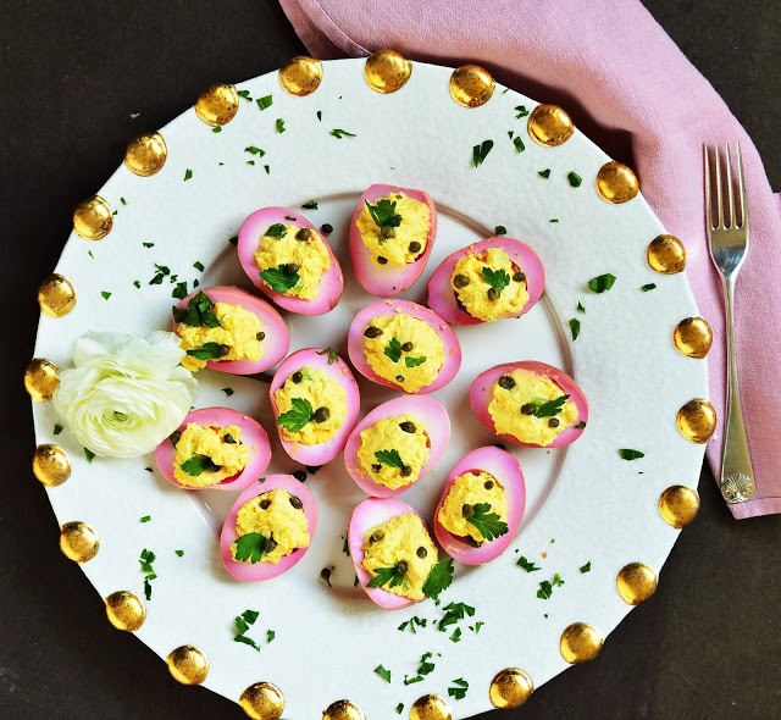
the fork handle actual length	11 centimetres.
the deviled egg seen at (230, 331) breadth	4 centimetres.
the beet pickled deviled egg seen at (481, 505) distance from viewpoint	57 centimetres.
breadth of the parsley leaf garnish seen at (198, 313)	2 centimetres.
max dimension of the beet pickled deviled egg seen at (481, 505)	6 centimetres.
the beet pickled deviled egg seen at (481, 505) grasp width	4 centimetres.
